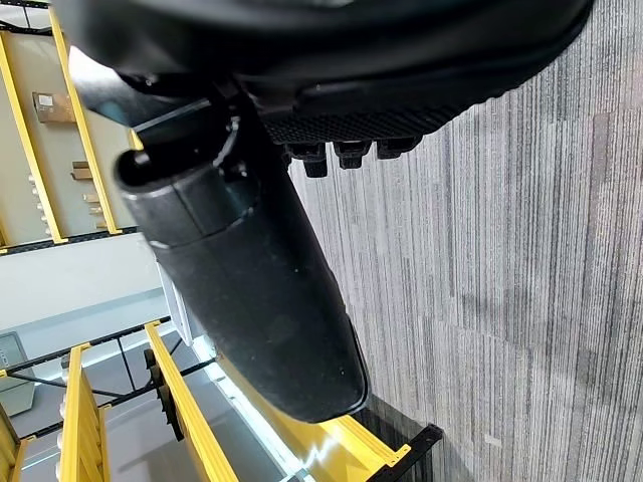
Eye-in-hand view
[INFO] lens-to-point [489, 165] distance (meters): 0.654
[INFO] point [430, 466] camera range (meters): 1.004
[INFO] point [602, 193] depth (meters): 0.518
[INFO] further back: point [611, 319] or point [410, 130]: point [611, 319]
